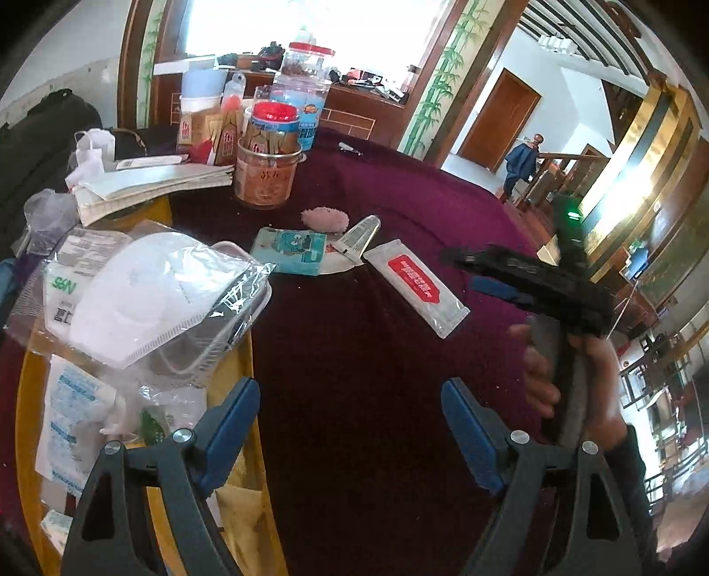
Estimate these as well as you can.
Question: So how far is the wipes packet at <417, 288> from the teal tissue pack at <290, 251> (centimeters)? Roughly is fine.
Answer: Around 15 cm.

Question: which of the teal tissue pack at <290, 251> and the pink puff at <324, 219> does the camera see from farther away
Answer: The pink puff is farther.

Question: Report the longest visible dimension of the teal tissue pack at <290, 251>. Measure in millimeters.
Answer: 77 mm end to end.

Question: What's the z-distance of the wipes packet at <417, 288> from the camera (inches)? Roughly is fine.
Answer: 13 in, roughly.

